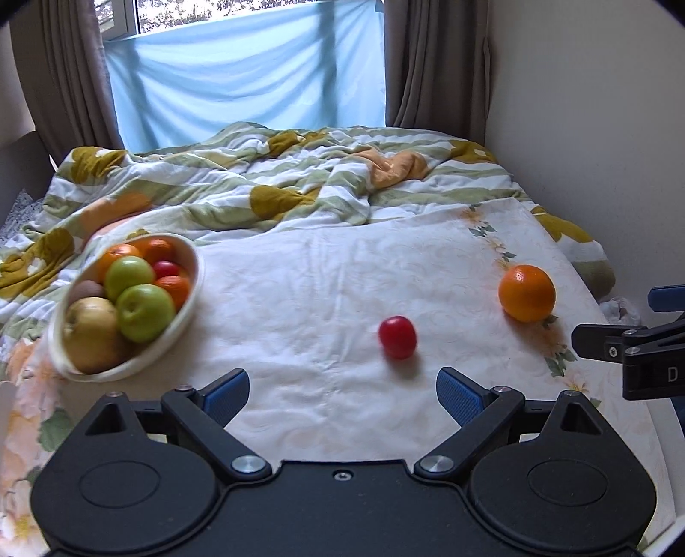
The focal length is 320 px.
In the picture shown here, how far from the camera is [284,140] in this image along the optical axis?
1.011 metres

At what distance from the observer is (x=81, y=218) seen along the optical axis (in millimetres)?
670

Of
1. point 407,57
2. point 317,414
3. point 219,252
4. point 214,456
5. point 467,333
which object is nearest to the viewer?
point 214,456

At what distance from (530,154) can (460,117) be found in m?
0.443

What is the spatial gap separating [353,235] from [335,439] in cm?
23.0

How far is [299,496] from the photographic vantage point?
5.3cm

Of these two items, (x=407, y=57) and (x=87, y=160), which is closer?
(x=87, y=160)

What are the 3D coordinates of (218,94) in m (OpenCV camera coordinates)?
(-0.557, -0.925, 1.142)

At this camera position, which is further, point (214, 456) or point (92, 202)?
point (92, 202)

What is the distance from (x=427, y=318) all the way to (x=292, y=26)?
1397 millimetres

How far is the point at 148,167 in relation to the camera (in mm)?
734

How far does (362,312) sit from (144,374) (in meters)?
0.201

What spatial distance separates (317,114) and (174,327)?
4.528 ft

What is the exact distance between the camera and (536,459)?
0.183 feet

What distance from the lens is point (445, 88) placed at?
1095 millimetres

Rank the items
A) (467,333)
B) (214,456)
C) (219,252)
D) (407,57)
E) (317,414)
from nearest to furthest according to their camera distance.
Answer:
(214,456) < (317,414) < (467,333) < (219,252) < (407,57)

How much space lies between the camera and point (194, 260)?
292 millimetres

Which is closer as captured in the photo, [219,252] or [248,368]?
[248,368]

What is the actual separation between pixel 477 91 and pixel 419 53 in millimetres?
287

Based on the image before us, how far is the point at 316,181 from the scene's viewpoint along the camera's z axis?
2.633 feet

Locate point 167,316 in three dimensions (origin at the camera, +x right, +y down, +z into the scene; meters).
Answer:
(-0.140, 0.014, 0.229)

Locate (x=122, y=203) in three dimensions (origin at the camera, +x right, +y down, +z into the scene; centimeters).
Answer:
(-61.6, -26.9, 70.9)

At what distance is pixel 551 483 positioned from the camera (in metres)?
0.047
